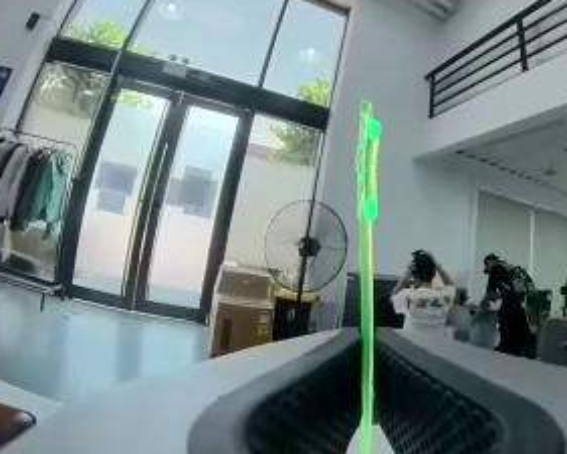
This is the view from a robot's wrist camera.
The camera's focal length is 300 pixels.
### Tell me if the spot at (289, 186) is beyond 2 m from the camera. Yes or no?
yes

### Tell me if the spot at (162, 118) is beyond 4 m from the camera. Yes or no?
no

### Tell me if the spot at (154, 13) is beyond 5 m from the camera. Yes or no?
no

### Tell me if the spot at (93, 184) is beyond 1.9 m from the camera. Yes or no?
yes

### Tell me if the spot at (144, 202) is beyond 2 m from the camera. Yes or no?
yes

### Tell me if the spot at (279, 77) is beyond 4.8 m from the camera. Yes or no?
no

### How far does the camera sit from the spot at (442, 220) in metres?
3.92 m

